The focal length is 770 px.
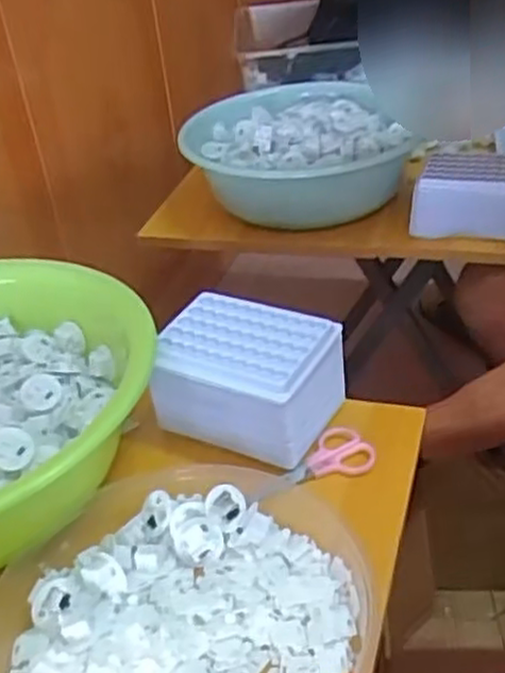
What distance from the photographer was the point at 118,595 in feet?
1.576

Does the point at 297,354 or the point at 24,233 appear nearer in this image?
the point at 297,354

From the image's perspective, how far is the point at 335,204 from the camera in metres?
0.884

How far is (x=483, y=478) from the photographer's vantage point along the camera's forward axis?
968mm

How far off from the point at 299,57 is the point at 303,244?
30.4 centimetres

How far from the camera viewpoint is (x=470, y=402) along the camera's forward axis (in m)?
0.763

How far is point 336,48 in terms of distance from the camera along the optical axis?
1028 mm

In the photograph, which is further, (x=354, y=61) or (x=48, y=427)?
(x=354, y=61)

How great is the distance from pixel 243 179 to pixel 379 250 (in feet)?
0.559

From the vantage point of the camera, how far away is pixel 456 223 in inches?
33.12

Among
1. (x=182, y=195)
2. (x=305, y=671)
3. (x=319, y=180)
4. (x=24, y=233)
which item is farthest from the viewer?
(x=24, y=233)

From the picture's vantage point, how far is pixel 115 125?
4.072ft

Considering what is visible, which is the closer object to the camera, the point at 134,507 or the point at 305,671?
the point at 305,671

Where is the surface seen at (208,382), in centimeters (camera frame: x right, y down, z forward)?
(-3.2, 3.4, 56.8)

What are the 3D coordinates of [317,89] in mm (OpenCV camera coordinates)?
(86, -326, 1032)

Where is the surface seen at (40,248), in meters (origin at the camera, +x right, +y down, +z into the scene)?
(-0.355, -0.147, 1.289)

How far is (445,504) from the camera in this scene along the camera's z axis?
99.7cm

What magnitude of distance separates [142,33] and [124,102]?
4.15 inches

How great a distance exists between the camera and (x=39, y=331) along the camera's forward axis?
2.263 feet

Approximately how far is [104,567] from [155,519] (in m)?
0.064

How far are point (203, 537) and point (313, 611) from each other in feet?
0.295

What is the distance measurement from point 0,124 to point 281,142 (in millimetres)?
419

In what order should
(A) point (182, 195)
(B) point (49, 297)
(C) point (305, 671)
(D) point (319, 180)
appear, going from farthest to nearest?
(A) point (182, 195)
(D) point (319, 180)
(B) point (49, 297)
(C) point (305, 671)
